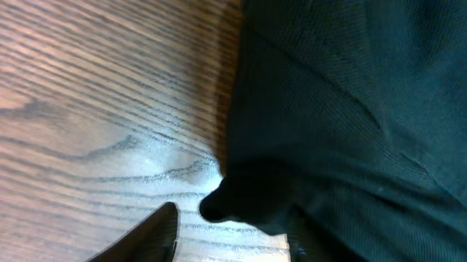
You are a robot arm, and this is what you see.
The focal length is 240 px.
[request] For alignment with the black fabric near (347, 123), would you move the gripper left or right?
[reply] Right
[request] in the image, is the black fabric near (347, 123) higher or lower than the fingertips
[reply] Higher
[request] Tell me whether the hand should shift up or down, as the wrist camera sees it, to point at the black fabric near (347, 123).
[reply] Up
